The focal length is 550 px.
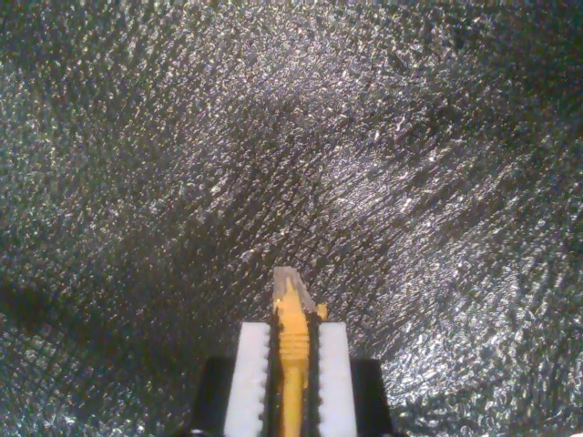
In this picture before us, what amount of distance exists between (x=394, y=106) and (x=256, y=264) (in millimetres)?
125

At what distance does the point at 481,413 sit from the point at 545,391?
0.126 feet

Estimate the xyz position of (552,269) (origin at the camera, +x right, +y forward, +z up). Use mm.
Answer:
(146, 322, -31)

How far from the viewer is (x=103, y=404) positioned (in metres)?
0.332

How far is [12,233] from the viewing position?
340mm

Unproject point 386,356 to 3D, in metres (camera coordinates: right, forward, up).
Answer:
(0.052, 0.327, -0.082)

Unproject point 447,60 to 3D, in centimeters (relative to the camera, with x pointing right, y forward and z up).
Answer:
(8.8, 32.7, 9.2)

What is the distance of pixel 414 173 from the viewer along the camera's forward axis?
329mm

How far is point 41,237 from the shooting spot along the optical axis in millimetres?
339

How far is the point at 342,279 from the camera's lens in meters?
0.331

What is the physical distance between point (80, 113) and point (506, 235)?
26.3 centimetres

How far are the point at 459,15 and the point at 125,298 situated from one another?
0.849ft

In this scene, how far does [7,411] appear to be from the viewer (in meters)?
0.335

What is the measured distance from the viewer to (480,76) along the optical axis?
326mm

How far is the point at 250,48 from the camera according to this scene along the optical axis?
33.2cm

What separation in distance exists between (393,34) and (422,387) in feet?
0.683

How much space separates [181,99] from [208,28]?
45 mm

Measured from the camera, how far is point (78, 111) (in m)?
0.337
